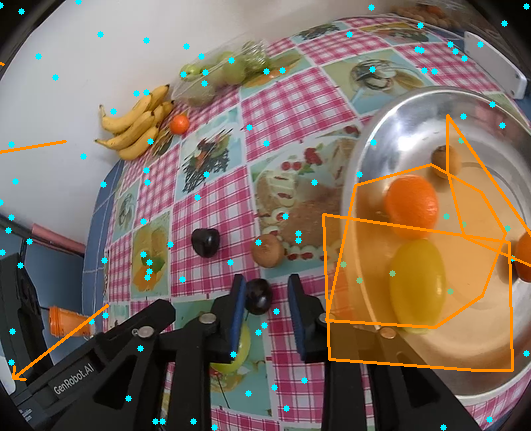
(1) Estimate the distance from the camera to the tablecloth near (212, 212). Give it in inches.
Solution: 8.4 inches
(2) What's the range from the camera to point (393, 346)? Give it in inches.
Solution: 2.2 inches
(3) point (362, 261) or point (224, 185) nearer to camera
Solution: point (362, 261)
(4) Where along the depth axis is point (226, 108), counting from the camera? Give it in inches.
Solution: 10.5 inches
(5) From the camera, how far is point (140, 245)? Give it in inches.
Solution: 11.0 inches
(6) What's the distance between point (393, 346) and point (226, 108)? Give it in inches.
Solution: 12.8 inches
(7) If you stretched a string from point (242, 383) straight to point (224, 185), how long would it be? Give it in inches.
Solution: 7.9 inches
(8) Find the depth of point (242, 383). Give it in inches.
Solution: 5.5 inches
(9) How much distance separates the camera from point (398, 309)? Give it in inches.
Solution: 3.5 inches
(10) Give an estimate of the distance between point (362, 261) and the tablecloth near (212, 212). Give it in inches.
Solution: 6.3 inches
